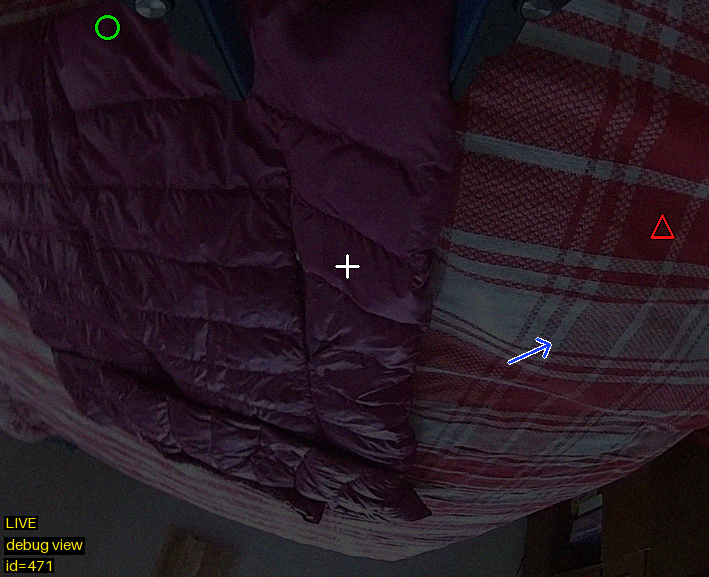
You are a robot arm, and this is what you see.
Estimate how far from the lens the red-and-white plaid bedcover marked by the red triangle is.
0.141 m.

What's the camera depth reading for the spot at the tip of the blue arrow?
0.202 m.

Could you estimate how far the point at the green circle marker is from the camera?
0.147 m.

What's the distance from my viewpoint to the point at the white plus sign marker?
0.185 m.

